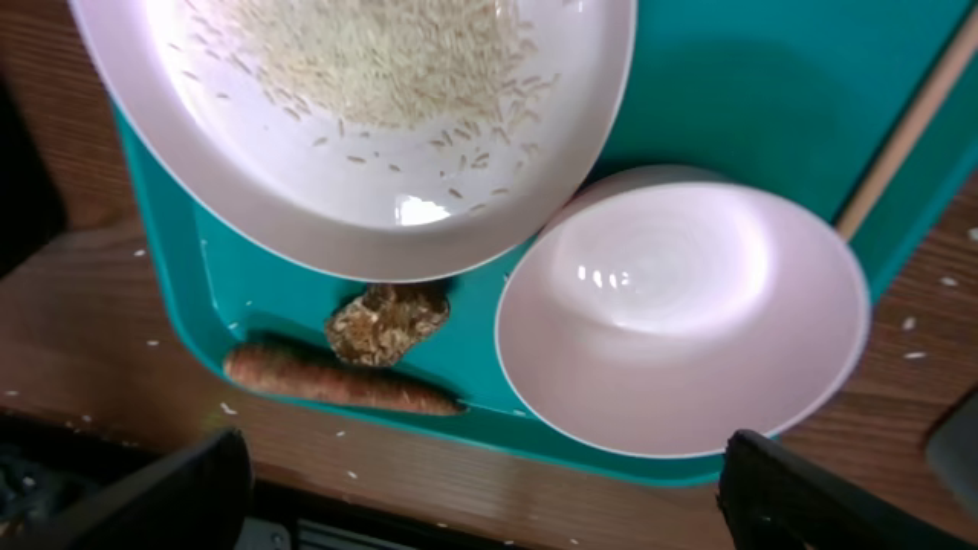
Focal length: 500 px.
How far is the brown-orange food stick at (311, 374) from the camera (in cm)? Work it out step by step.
True span ≈ 12.3 cm
Opposite edges: (225, 359), (454, 399)
Apparent span = √((454 - 225)² + (399 - 359)²) = 232 px
Distance from the camera = focal length · true span / apparent span = 500 · 12.3 / 232 = 26.5 cm
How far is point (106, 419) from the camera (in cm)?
34.6
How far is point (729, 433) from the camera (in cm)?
19.9
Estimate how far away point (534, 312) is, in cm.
20.5
